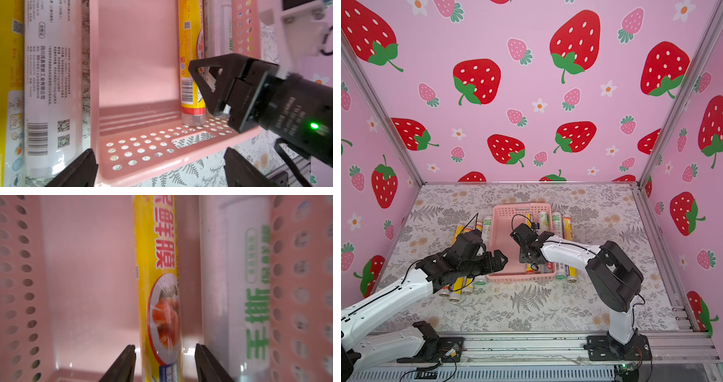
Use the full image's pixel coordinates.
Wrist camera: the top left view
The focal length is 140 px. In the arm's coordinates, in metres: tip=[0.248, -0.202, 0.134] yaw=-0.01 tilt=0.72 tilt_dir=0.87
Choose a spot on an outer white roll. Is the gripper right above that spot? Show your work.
Outer white roll: pixel (51, 52)
Where the gripper would land: (120, 115)
Offset right in the image ≈ -0.075 m
Offset up in the image ≈ 0.070 m
Image right, in the arm's axes = (cos(yaw), sin(yaw)) = (cos(-0.01), sin(-0.01)) = (1.000, -0.010)
Image up, in the arm's axes = (-sin(yaw), cos(yaw)) = (0.010, 1.000)
Move = offset right × image right + offset up × image up = -0.075 × (1.000, -0.010) + 0.070 × (0.010, 1.000) = (-0.074, 0.071) m
Target = tip + move = (0.248, -0.202) + (-0.074, 0.071) = (0.174, -0.131) m
Length of the move = √((-0.074)² + 0.071²) = 0.103 m
Lined up (within 0.02 m)? 0.103 ≥ 0.02, so no
